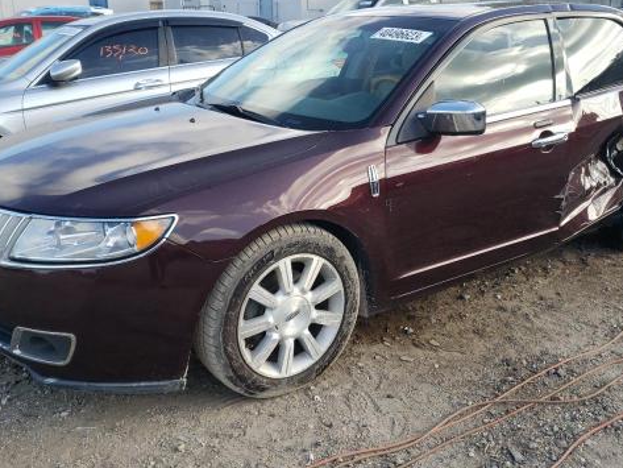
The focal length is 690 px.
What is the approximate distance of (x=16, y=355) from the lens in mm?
2665

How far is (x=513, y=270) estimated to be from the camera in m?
4.43

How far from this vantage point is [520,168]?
3.58 meters

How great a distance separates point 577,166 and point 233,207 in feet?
7.26

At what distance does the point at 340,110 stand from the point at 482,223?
3.05ft

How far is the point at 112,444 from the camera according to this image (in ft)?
9.02

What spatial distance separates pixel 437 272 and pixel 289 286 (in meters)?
0.88

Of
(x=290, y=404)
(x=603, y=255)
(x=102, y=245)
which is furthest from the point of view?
(x=603, y=255)

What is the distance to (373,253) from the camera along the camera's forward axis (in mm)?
3123

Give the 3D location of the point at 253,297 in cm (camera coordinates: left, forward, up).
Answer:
(24, 281, -26)

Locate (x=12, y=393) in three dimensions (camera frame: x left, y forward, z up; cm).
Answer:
(133, 308, -71)

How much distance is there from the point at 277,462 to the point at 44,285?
1097 millimetres

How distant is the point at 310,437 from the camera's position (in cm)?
280

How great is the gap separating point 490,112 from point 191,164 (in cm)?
159

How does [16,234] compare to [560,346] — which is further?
[560,346]

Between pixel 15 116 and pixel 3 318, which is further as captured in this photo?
pixel 15 116

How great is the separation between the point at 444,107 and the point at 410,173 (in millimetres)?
332

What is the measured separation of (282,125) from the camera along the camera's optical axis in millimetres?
3248

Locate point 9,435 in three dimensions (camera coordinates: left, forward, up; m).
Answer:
(1.22, 2.80, -0.82)

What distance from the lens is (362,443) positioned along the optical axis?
9.05 ft

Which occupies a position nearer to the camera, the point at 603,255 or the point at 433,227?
the point at 433,227

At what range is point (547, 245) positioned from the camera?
390 cm

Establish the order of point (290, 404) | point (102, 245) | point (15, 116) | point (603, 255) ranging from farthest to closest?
point (15, 116), point (603, 255), point (290, 404), point (102, 245)
